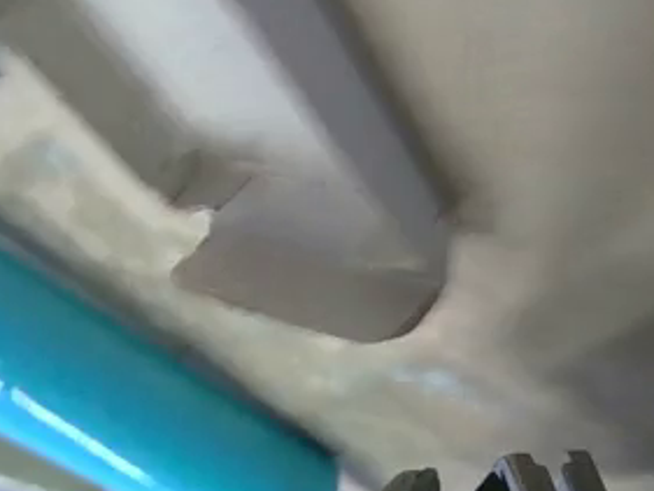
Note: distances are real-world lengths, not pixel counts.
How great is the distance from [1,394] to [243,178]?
10.8 cm

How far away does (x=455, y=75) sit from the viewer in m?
0.10

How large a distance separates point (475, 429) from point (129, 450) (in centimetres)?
8.2

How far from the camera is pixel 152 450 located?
0.23 meters

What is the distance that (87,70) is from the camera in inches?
5.04

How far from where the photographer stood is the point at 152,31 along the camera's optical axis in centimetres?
11.8

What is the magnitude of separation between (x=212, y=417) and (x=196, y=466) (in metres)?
0.01

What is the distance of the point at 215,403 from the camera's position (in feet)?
0.78

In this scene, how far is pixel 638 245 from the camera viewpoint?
0.331 ft

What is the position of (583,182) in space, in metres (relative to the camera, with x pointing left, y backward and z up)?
(-0.025, -0.098, 0.006)

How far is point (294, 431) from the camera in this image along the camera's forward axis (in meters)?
0.25

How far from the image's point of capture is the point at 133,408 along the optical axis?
0.22 meters

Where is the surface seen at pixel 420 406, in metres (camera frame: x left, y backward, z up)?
(-0.017, -0.185, -0.029)

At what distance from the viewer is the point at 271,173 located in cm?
13.1

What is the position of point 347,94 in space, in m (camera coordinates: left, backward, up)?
(-0.003, -0.104, 0.015)
